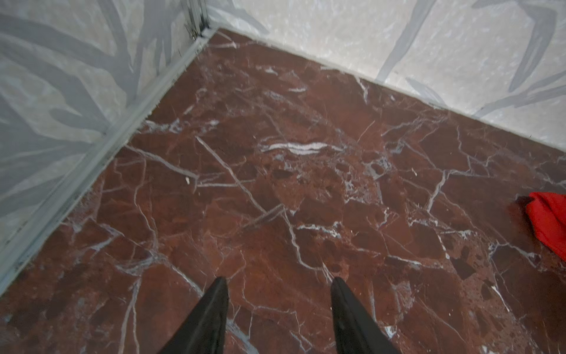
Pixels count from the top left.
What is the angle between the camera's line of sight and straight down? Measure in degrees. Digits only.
27
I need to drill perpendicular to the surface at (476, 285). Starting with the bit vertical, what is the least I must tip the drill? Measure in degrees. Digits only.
0
